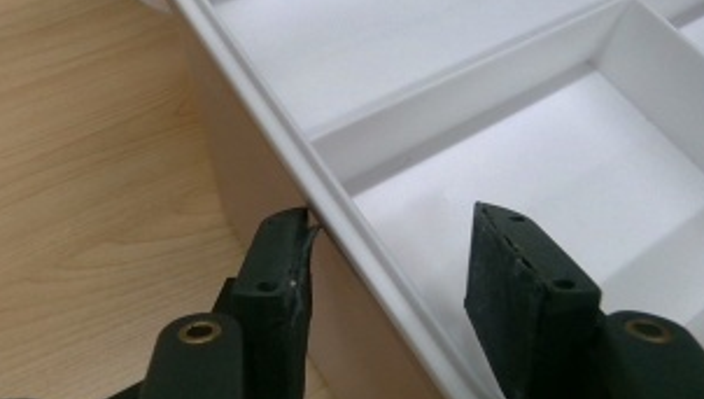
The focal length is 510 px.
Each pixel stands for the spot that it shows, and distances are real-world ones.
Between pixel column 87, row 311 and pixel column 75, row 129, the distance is 9 cm.
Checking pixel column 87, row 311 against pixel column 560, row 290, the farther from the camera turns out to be pixel column 87, row 311.
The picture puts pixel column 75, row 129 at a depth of 24 cm.
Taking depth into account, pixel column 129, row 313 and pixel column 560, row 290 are 18 cm apart.
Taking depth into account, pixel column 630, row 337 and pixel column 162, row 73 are 26 cm apart.
